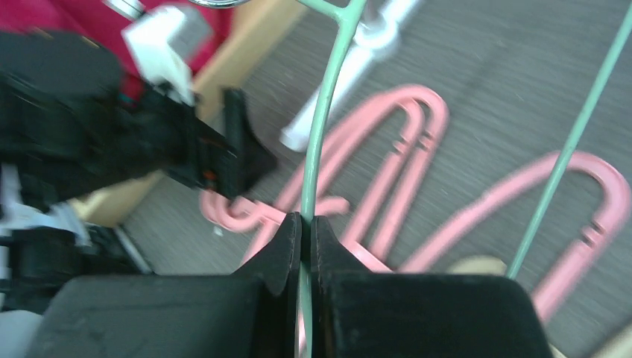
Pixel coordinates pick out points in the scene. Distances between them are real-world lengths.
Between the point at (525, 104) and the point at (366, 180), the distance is 18.8 centimetres.
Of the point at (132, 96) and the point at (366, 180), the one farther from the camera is the point at (366, 180).
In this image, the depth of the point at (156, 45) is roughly 23.3 centimetres.
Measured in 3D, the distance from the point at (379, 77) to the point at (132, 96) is 29.3 centimetres.
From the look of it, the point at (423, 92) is 38.0 centimetres from the camera.
